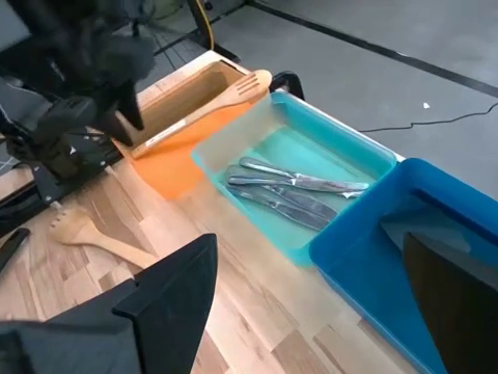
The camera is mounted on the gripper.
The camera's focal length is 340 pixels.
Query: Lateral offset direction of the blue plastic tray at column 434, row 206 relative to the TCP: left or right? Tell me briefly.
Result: Right, that's it.
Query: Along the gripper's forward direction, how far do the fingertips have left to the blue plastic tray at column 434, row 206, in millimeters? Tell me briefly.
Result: Still 297 millimeters.
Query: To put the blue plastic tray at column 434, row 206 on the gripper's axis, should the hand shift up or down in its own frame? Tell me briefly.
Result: Move down.
